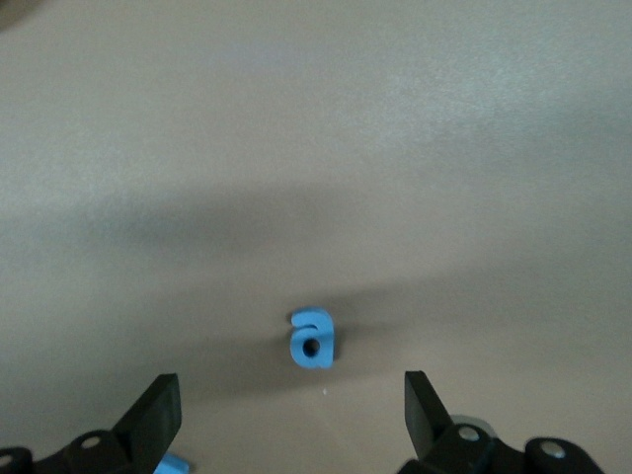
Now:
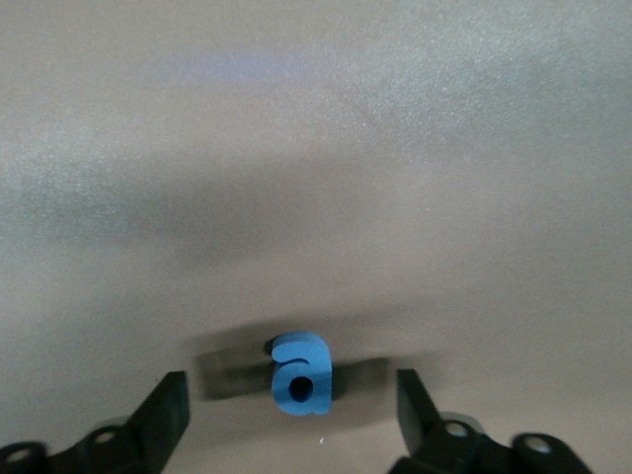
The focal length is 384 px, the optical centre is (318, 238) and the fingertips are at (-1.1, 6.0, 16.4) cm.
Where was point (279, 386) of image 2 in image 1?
[295, 345]
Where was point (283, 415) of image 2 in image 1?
[297, 367]
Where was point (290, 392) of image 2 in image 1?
[303, 350]
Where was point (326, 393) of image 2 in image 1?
[329, 351]
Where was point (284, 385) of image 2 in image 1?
[299, 345]
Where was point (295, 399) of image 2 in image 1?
[307, 355]
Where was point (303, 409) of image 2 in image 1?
[312, 363]
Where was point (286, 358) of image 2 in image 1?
[301, 324]
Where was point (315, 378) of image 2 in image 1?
[321, 340]
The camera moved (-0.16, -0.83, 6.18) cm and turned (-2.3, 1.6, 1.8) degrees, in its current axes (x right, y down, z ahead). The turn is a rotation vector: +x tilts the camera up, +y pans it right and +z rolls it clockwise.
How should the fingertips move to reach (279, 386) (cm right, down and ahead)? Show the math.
In image 1: (295, 345)
Lens distortion: small
Without the rotation = (295, 345) rotated by (2.3, -1.6, -1.8) degrees = (288, 330)
Disparity in y = 330 - 386 = -56 px
Pixels from centre = 330 - 238 = 92 px
Depth = (focal length * move down - pixels from centre * move ahead) / disparity = (384 * (-0.83) - 92 * 6.18) / (-56) = (-318.72 - 568.56) / (-56) = -887.28 / (-56) = 15.8 cm
Right of the camera = (x - centre x) * depth / focal length = (279 - 318) * 15.8 / 384 = -1.6 cm
Down from the camera = (y - centre y) * depth / focal length = (386 - 238) * 15.8 / 384 = 6.1 cm
Offset = (right, down, depth) - fingertips = (-1.6, 6.1, 15.8) - (-1.1, 6.0, 16.4) = (-0.5, 0.1, -0.6) cm
Between the fingers? yes
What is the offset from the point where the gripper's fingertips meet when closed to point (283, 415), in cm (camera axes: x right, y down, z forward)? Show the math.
In image 1: (297, 367)
Lens distortion: small
Without the rotation = (297, 367) rotated by (2.3, -1.6, -1.8) degrees = (290, 351)
Disparity in y = 351 - 415 = -64 px
Pixels from centre = 351 - 238 = 113 px
Depth = (focal length * move down - pixels from centre * move ahead) / disparity = (384 * (-0.83) - 113 * 6.18) / (-64) = (-318.72 - 698.34) / (-64) = -1017.06 / (-64) = 15.9 cm
Right of the camera = (x - centre x) * depth / focal length = (283 - 318) * 15.9 / 384 = -1.4 cm
Down from the camera = (y - centre y) * depth / focal length = (415 - 238) * 15.9 / 384 = 7.3 cm
Offset = (right, down, depth) - fingertips = (-1.4, 7.3, 15.9) - (-1.1, 6.0, 16.4) = (-0.3, 1.3, -0.5) cm
Between the fingers? maybe
